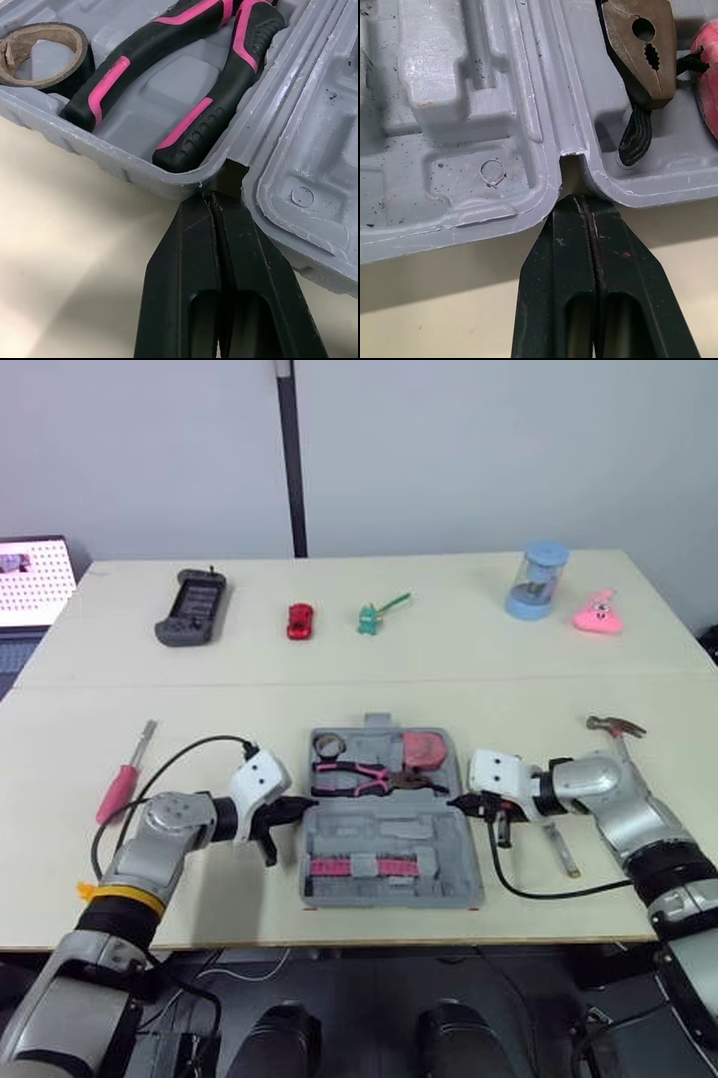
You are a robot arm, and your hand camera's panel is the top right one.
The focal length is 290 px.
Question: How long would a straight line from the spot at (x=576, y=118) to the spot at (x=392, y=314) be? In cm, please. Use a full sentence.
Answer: distance from the spot at (x=576, y=118) to the spot at (x=392, y=314) is roughly 8.1 cm

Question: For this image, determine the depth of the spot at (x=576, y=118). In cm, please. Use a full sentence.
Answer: The spot at (x=576, y=118) lies at roughly 8.5 cm from the camera.

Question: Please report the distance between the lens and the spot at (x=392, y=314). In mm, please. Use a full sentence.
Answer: The camera is separated from the spot at (x=392, y=314) by 91 mm.

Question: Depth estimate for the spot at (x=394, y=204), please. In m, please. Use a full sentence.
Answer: The spot at (x=394, y=204) lies at roughly 0.091 m from the camera.

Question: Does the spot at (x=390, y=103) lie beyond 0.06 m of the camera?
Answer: yes

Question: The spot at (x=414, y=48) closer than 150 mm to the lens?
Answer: yes

